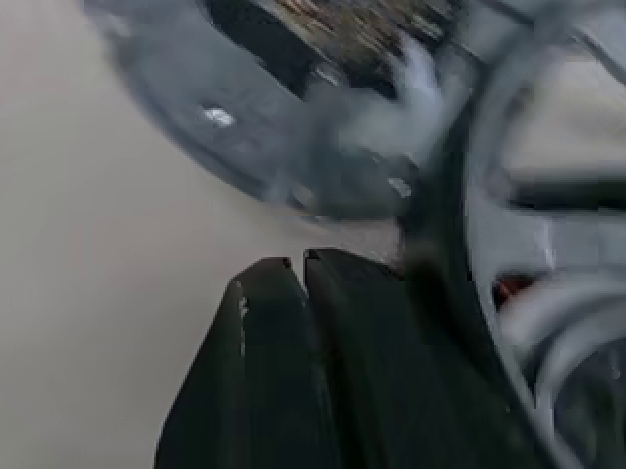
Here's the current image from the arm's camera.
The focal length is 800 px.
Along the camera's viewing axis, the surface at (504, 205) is 8.8cm out.
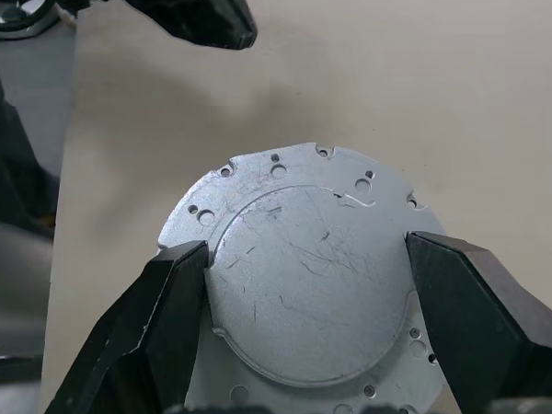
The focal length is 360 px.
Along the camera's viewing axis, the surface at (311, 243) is 10.0cm out.
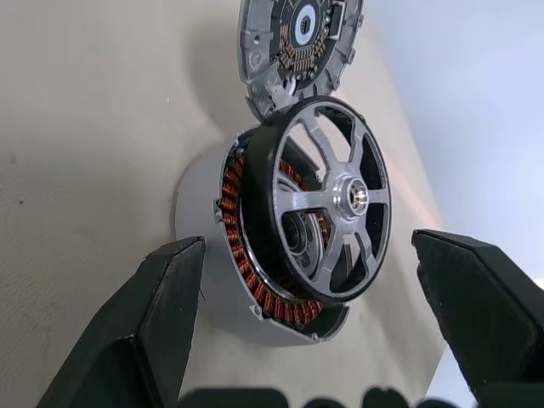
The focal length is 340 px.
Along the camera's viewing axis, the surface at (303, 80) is 15.4cm out.
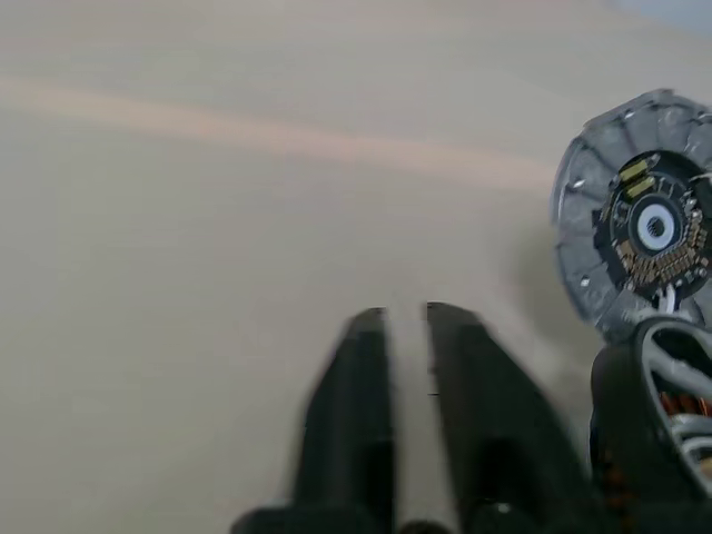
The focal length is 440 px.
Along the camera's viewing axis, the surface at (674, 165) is 13.9cm out.
